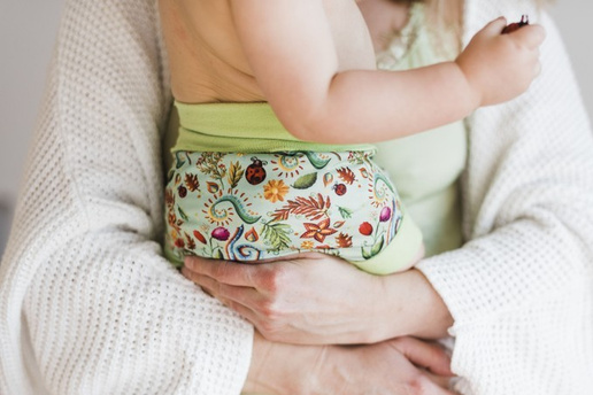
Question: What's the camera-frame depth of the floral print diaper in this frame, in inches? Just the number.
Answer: 40.2

